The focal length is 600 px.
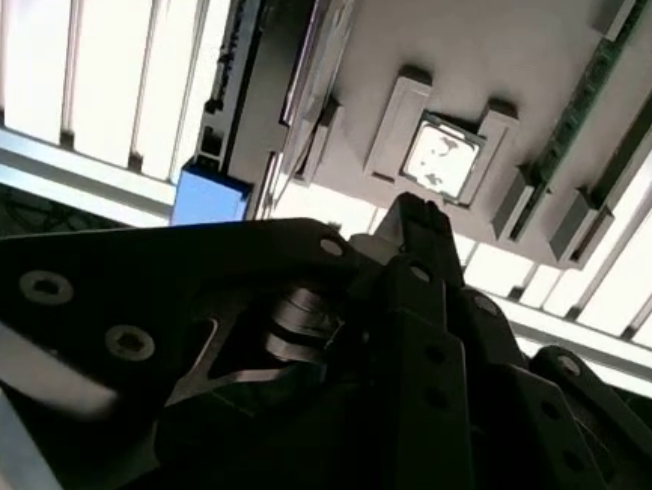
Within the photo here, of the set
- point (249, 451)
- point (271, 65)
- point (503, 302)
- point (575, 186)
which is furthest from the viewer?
point (503, 302)

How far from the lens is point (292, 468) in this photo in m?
0.072

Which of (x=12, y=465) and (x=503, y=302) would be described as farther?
(x=503, y=302)

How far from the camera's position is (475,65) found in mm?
292

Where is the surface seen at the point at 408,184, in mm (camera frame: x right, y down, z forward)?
(45, -32, 324)

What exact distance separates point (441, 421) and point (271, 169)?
0.359 feet

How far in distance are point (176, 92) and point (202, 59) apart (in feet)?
0.079

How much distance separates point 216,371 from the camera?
0.108 m

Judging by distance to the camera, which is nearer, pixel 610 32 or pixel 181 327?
pixel 181 327

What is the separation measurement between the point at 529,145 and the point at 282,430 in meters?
0.267

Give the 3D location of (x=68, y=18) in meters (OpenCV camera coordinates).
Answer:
(-0.130, -0.115, 0.317)

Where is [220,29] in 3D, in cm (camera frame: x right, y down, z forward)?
(-5.2, -10.8, 30.9)

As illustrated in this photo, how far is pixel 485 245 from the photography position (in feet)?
1.143

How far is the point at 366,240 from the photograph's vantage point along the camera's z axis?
0.138 m

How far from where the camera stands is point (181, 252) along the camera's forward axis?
9.9cm

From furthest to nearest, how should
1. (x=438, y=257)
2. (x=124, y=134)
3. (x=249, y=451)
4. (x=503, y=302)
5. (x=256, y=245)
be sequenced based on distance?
(x=503, y=302), (x=124, y=134), (x=438, y=257), (x=256, y=245), (x=249, y=451)

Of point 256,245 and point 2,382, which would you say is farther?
point 256,245

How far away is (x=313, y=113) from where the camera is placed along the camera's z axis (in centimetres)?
24.1

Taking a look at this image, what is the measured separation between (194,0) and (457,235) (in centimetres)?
18.8

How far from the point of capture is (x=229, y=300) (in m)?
0.100

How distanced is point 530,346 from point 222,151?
27.5 cm

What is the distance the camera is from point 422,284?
117 millimetres

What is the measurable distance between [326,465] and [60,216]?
1.404m
